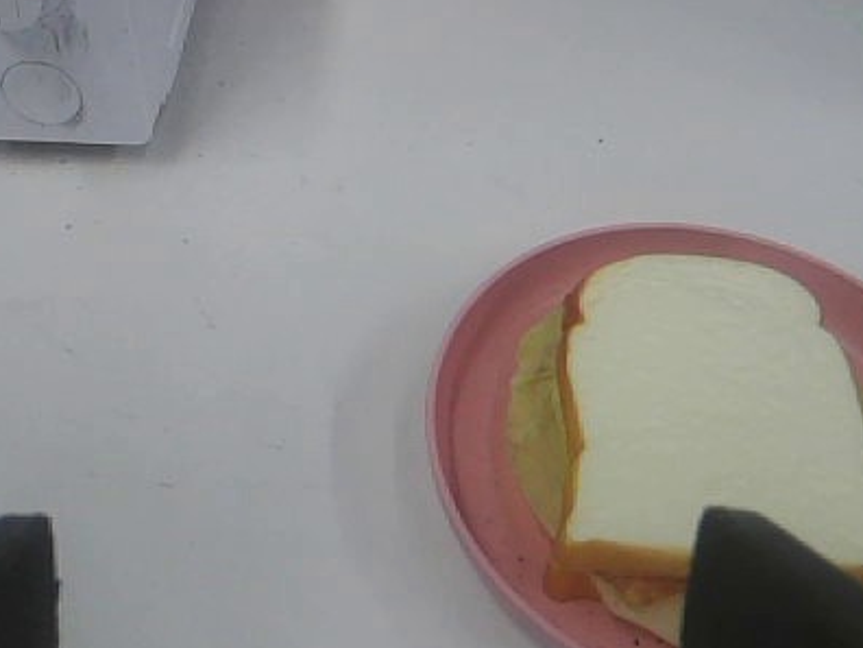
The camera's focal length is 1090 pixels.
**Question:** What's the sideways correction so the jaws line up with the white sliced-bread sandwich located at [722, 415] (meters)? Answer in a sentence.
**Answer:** In the left-right direction, the white sliced-bread sandwich located at [722, 415] is displaced from the claw by 0.126 m to the right.

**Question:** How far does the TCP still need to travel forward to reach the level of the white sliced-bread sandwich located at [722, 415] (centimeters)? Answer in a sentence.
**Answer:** The gripper's remaining advance to be level with the white sliced-bread sandwich located at [722, 415] is 23.4 cm.

